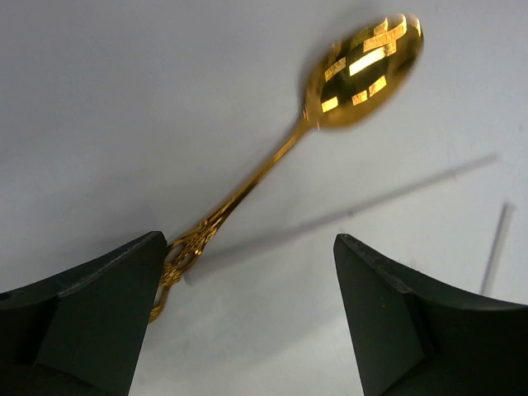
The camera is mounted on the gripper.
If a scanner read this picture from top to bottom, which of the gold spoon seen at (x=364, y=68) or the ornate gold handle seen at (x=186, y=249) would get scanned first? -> the gold spoon
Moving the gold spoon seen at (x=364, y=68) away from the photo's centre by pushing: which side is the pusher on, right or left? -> left
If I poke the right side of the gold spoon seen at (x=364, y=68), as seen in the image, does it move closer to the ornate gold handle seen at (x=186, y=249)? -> yes
